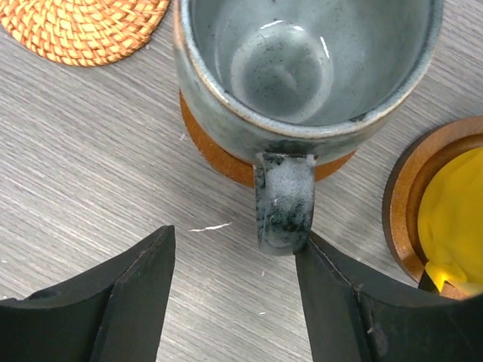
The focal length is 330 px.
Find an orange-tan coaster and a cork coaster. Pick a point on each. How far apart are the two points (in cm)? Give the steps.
Orange-tan coaster: pixel (73, 26), depth ≈ 18.5 cm
Cork coaster: pixel (431, 152), depth ≈ 18.4 cm
Gap across the image ≈ 21.3 cm
Depth gap = 18.5 - 18.4 = 0.1 cm
Distance = sqrt(gap across the image^2 + depth gap^2) = sqrt(21.3^2 + 0.1^2) = 21.3 cm
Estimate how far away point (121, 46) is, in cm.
18.5
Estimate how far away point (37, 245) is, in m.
0.199
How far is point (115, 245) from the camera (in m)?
0.199
